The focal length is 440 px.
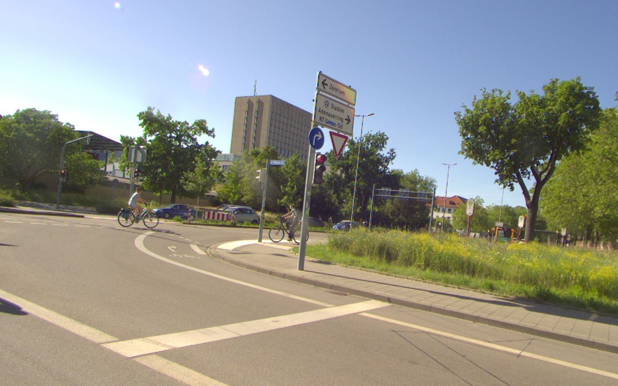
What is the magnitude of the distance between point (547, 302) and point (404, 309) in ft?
13.4

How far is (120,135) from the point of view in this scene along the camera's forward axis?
53.3 m

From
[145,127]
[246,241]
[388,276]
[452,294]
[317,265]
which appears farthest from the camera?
[145,127]

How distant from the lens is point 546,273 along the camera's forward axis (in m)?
11.8

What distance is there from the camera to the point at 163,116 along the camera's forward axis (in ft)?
183

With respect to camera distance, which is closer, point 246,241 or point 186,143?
point 246,241

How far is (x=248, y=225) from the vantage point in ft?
118

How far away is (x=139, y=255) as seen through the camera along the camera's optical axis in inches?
495

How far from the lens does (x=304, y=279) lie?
429 inches

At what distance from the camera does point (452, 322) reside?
7.94m

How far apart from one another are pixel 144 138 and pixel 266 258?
44.8 metres

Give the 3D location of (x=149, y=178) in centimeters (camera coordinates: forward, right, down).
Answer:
(5854, -2011, -166)

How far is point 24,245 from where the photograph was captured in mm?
11852

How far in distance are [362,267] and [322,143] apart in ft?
12.7

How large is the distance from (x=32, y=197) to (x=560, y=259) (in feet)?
149

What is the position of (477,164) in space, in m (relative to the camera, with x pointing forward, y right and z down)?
(27.90, 10.97, -1.75)

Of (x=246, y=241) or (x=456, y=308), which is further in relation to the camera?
(x=246, y=241)

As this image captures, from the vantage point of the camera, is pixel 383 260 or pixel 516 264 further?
pixel 383 260

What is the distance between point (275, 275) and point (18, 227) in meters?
9.89

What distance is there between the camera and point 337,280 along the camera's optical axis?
11093 millimetres

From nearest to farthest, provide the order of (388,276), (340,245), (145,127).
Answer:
(388,276) → (340,245) → (145,127)

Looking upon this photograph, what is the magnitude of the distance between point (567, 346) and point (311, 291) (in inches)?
202

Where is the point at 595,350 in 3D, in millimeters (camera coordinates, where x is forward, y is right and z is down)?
(6911, 4906, 2575)
